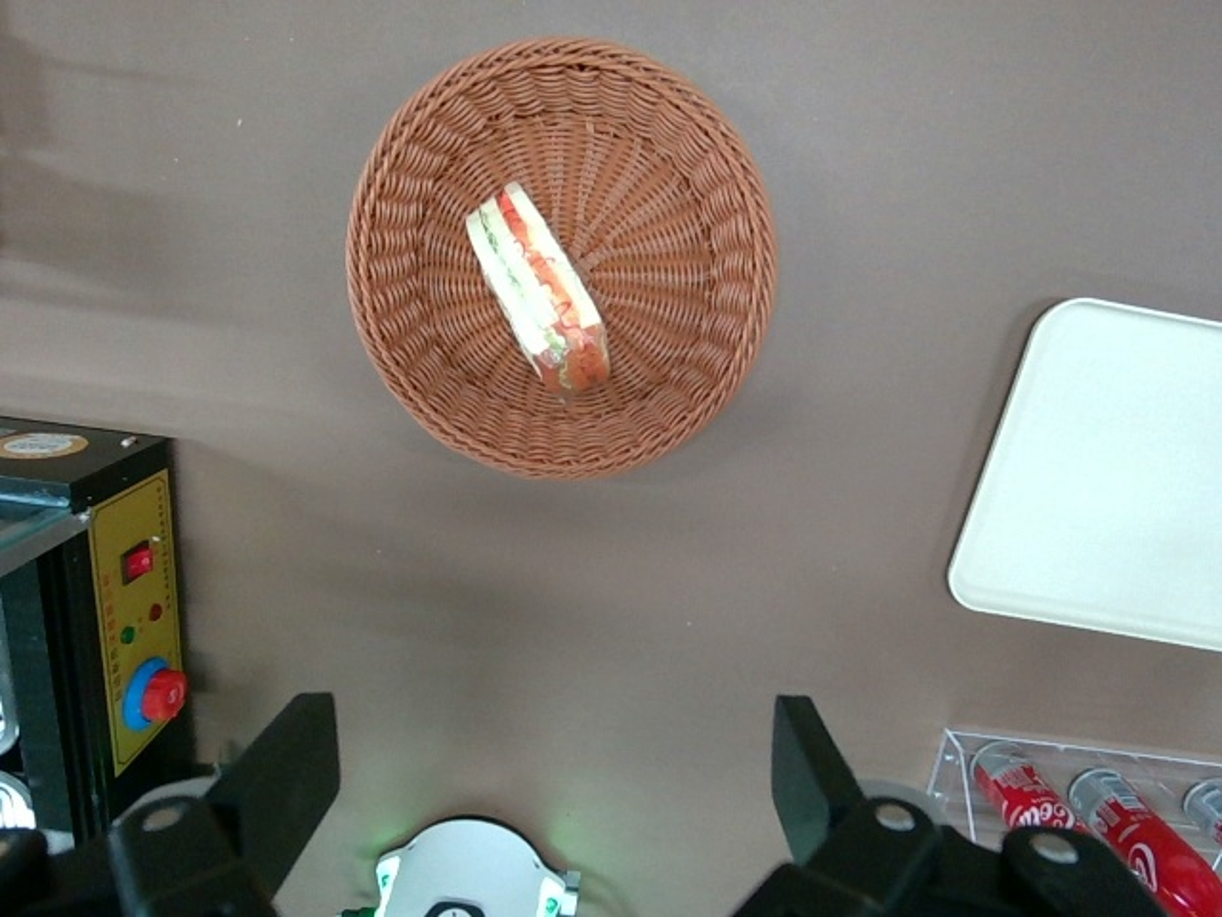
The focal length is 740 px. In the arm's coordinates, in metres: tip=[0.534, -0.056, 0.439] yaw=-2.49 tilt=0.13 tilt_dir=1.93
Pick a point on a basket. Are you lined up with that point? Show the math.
Basket: pixel (646, 186)
Where the gripper would land: (616, 379)
Error right in the image ~ 0.023 m
Error up in the image ~ 0.139 m
Image right, in the arm's axes = (cos(yaw), sin(yaw)) = (cos(-2.49), sin(-2.49)) = (-0.795, -0.606)
Image up, in the arm's axes = (-sin(yaw), cos(yaw)) = (0.606, -0.795)
Move = error right * image right + error up * image up = 0.023 * (-0.795, -0.606) + 0.139 * (0.606, -0.795) = (0.066, -0.124) m
Goal = tip + move = (0.534, -0.056) + (0.066, -0.124) = (0.600, -0.180) m
Length of the move = sqrt(0.066**2 + (-0.124)**2) = 0.140 m
Lined up (within 0.02 m)? 0.140 >= 0.02, so no
